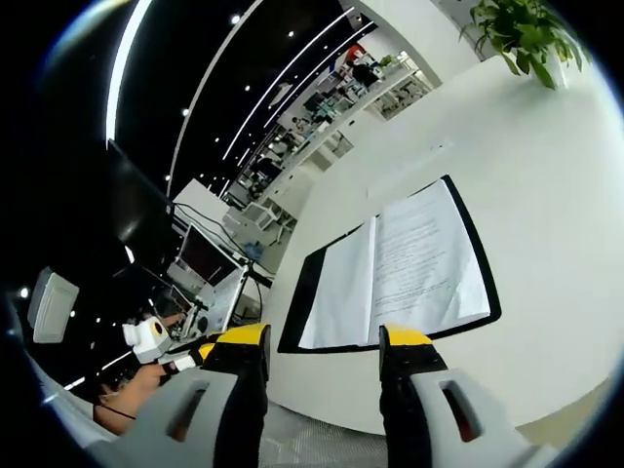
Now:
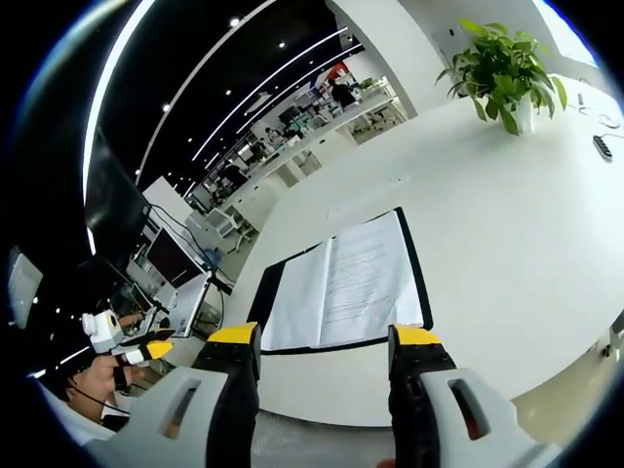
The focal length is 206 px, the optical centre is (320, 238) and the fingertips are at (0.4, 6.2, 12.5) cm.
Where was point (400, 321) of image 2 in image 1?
[465, 311]
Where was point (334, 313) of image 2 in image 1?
[385, 304]
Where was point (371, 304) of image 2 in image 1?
[428, 291]
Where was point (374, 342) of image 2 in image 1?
[434, 337]
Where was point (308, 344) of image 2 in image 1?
[355, 342]
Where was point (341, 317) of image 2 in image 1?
[393, 308]
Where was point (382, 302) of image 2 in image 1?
[441, 288]
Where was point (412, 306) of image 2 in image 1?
[477, 291]
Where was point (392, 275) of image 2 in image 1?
[450, 254]
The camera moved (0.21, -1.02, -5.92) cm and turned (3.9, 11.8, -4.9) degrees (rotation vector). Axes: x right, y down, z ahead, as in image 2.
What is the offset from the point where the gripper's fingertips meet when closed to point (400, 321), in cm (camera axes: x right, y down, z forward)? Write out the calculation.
Same point in image 1: (465, 311)
Lens distortion: too large to triangulate
Depth by eye ≈ 27.7 cm
Right of the camera ≈ 12.2 cm
Down from the camera ≈ 12.6 cm
Offset = (right, down, depth) − fingertips = (12.2, 12.6, 27.7) − (0.4, 6.2, 12.5) = (11.8, 6.4, 15.2) cm
Would the fingertips close on that exact spot? no
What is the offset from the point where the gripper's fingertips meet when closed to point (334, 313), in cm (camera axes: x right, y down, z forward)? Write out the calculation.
Same point in image 1: (385, 304)
Lens distortion: small
Corrected for the turn = (385, 304) rotated by (-3.9, -11.8, 4.9) degrees = (335, 320)
Parallax in y = 320 − 313 = 7 px, too small to triangulate
Depth by eye ≈ 37.2 cm
Right of the camera ≈ 2.7 cm
Down from the camera ≈ 14.2 cm
Offset = (right, down, depth) − fingertips = (2.7, 14.2, 37.2) − (0.4, 6.2, 12.5) = (2.3, 8.0, 24.7) cm
Would the fingertips close on that exact spot? no
